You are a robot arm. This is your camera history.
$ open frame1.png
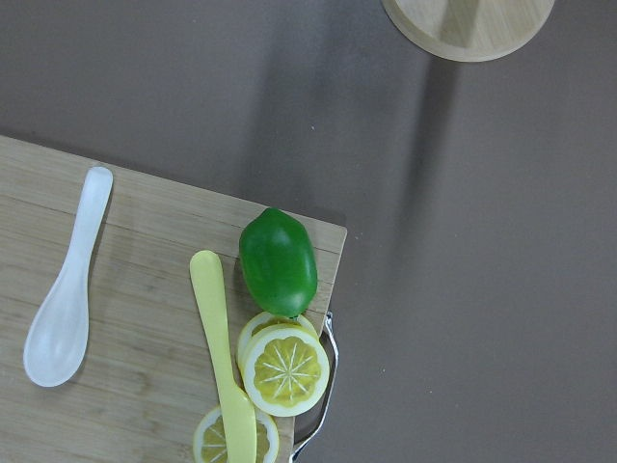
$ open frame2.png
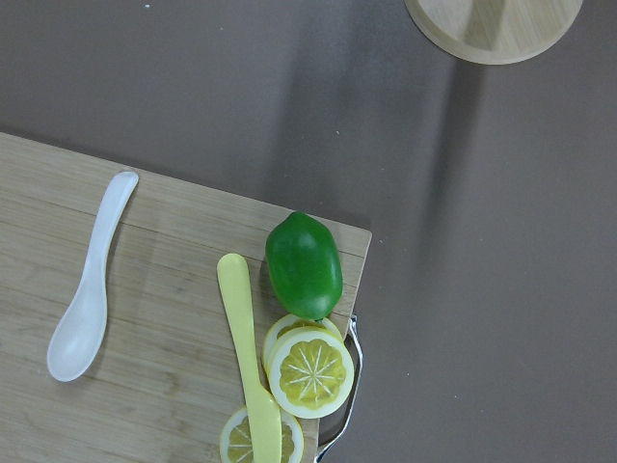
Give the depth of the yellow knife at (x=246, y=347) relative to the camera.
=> 31.3 cm
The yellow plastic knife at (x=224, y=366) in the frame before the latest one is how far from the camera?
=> 30.6 cm
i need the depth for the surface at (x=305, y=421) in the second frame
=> 32.0 cm
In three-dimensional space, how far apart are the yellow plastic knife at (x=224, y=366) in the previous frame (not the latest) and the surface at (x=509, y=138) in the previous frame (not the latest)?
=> 28.0 cm
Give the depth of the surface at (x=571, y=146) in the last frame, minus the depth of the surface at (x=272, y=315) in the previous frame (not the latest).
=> 6.0 cm
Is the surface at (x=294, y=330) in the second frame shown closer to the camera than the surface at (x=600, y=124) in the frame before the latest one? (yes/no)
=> Yes
